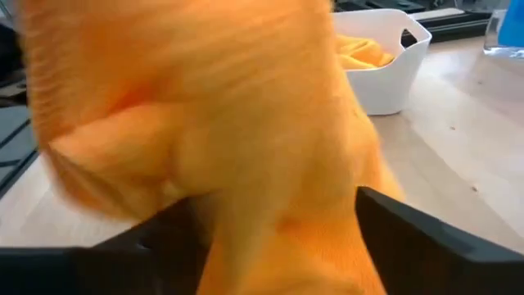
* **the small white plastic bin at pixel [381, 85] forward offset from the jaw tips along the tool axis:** 18cm.
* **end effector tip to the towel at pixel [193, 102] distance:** 5cm.
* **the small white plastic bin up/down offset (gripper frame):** Up by 2cm.
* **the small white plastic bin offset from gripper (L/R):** Right by 11cm.
